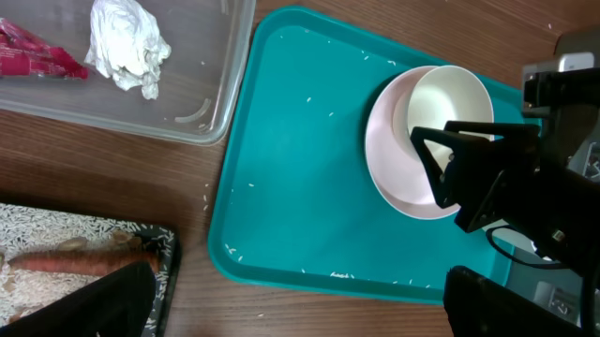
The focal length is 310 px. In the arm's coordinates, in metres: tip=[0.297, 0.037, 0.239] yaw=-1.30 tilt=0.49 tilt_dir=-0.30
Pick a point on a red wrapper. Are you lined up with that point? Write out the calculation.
Red wrapper: at (30, 59)
Going straight down, the gripper lands at: (237, 189)
Gap right in the picture ≈ -0.171 m
Gap up in the picture ≈ 0.115 m
Picture right, in the arm's axes = (cos(yaw), sin(yaw)) = (cos(-1.30), sin(-1.30)) = (0.267, -0.964)
Picture up, in the arm's axes = (-sin(yaw), cos(yaw)) = (0.964, 0.267)
Move = gap right * picture right + gap up * picture up = -0.171 * (0.267, -0.964) + 0.115 * (0.964, 0.267) = (0.065, 0.196) m
Target = tip + move = (0.297, 0.037) + (0.065, 0.196) = (0.362, 0.233) m
Distance to move = sqrt(0.065^2 + 0.196^2) = 0.206 m
Lined up (within 0.02 m)? 0.206 >= 0.02, so no
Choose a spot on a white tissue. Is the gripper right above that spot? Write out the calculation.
White tissue: at (129, 50)
Going straight down, the gripper lands at: (237, 189)
Gap right in the picture ≈ -0.094 m
Gap up in the picture ≈ 0.126 m
Picture right, in the arm's axes = (cos(yaw), sin(yaw)) = (cos(-1.30), sin(-1.30)) = (0.267, -0.964)
Picture up, in the arm's axes = (-sin(yaw), cos(yaw)) = (0.964, 0.267)
Move = gap right * picture right + gap up * picture up = -0.094 * (0.267, -0.964) + 0.126 * (0.964, 0.267) = (0.096, 0.124) m
Target = tip + move = (0.297, 0.037) + (0.096, 0.124) = (0.393, 0.161) m
Distance to move = sqrt(0.096^2 + 0.124^2) = 0.157 m
Lined up (within 0.02 m)? 0.157 >= 0.02, so no
